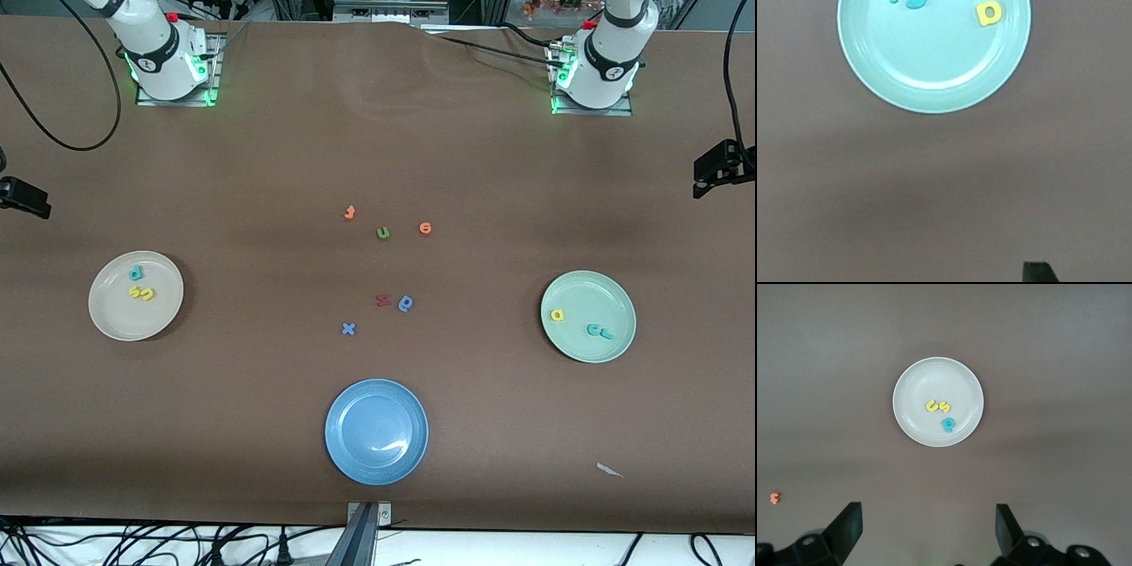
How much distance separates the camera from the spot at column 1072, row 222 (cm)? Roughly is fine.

62 centimetres.

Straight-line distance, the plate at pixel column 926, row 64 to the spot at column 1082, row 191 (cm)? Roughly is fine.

23 centimetres.

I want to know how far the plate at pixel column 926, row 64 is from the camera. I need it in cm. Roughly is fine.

55 centimetres.

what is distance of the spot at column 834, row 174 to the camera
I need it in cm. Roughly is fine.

58 centimetres.

